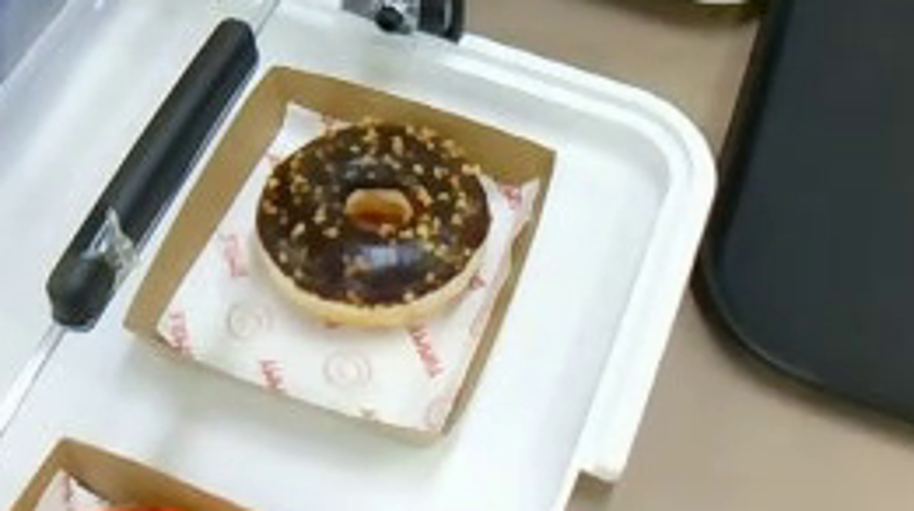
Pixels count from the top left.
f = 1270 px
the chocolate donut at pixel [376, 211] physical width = 9.2cm
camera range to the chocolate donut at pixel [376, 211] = 50.8cm
